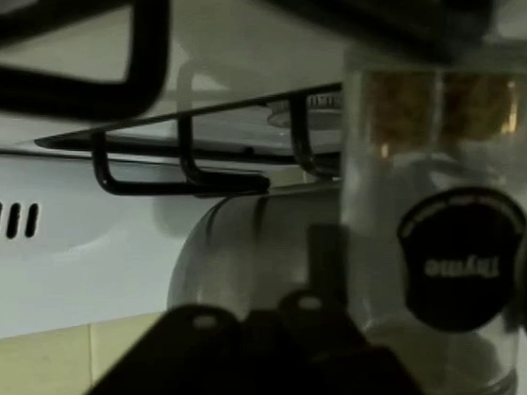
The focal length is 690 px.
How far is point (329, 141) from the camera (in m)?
0.28
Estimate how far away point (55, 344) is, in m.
0.46
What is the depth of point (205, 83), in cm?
21.2
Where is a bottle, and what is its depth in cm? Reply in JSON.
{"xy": [443, 121], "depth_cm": 13.7}
